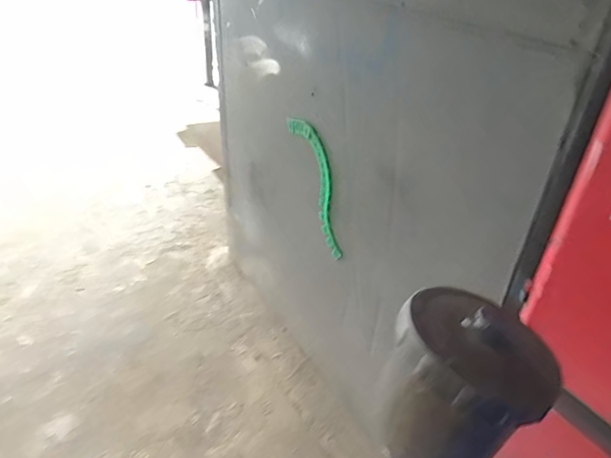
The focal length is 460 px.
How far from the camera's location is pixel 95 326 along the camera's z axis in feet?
6.063

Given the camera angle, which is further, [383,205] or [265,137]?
[265,137]

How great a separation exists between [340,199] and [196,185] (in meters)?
1.677

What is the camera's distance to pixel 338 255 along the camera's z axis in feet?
4.442

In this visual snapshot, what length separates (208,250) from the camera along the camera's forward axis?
89.85 inches

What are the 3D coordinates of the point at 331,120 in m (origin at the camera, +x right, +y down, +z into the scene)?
(0.068, -0.282, 1.206)

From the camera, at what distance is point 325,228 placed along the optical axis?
138.8 centimetres

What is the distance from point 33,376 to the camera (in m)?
1.676

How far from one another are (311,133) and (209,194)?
160.5 cm

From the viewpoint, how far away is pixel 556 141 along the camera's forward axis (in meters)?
0.702

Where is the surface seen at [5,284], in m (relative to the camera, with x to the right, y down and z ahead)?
(-1.320, 0.245, 2.048)

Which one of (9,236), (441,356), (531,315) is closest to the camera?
(441,356)

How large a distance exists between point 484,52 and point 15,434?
172.2 cm

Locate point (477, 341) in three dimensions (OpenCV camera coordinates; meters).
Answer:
(0.106, 0.069, 0.286)

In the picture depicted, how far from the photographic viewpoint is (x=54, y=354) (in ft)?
5.748

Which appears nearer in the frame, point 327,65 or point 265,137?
point 327,65

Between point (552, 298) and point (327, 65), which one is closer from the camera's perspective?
point (552, 298)

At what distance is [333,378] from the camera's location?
163.0 cm

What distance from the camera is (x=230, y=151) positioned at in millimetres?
1805

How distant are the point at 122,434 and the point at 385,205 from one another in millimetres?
1180

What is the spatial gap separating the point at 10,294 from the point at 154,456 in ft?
3.562

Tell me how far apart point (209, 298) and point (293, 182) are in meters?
0.692

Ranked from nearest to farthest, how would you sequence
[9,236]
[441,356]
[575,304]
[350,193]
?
[441,356]
[575,304]
[350,193]
[9,236]
